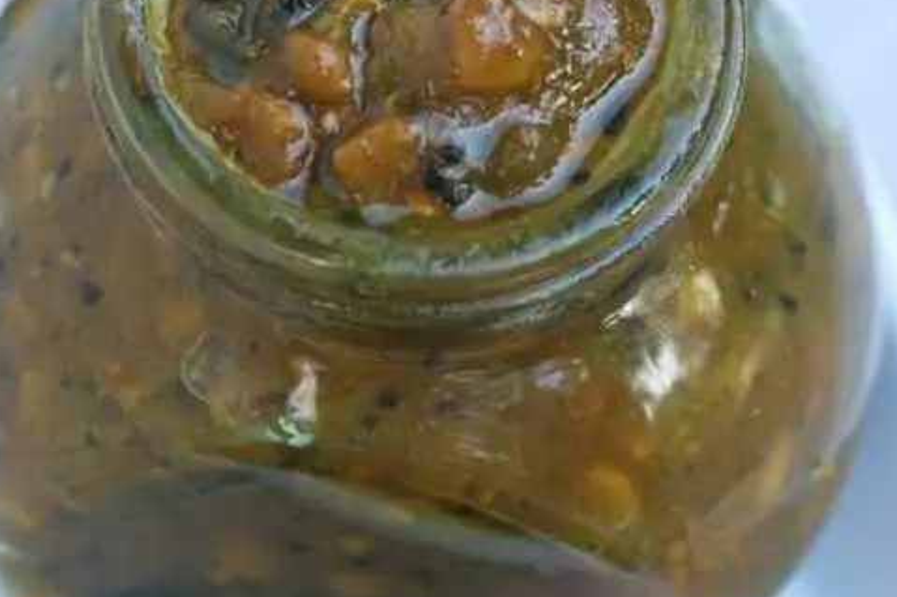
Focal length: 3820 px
### From this vantage point, how far off is the glass jar neck? A rough figure will do.
35 centimeters

